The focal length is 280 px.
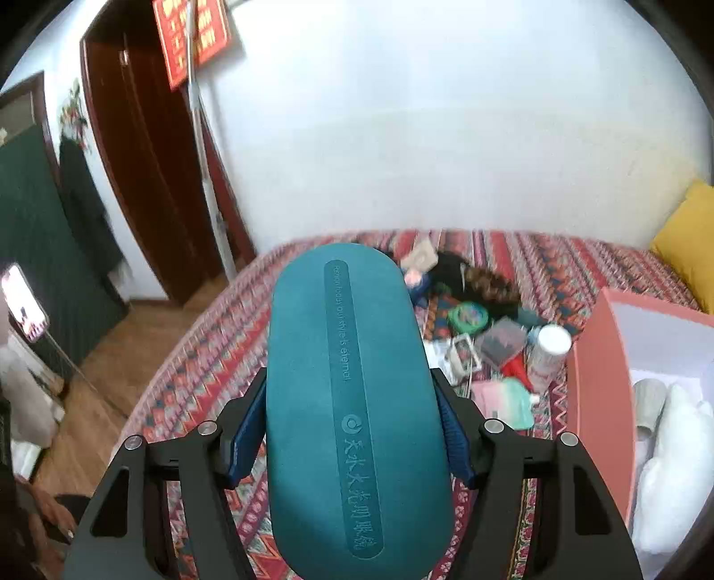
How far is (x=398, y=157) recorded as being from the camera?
2.214 ft

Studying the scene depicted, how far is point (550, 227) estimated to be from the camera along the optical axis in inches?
24.75

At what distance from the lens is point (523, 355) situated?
34.0 cm

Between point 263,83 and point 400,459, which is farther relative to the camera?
point 263,83

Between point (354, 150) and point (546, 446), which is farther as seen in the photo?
point (354, 150)

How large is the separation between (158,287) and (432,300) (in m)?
1.82

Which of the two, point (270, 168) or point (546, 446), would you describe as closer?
point (546, 446)

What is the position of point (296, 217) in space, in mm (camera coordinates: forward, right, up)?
(897, -204, 287)

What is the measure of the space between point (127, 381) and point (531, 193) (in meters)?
2.18

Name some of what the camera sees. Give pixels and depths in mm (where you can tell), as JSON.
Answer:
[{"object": "pink box", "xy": [596, 392]}, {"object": "teal glasses case", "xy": [353, 401]}, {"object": "red patterned bedspread", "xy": [580, 263], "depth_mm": 474}]

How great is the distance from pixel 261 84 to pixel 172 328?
1.60 metres

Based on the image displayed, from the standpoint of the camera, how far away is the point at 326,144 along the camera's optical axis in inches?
27.99

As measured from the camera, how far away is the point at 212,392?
1.340 feet

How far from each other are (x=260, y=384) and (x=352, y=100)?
0.77 metres

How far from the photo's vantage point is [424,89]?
534 millimetres

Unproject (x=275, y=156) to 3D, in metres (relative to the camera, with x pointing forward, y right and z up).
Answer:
(0.779, -0.261, 0.469)

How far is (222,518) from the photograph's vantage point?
0.04 meters

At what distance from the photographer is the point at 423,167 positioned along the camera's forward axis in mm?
671
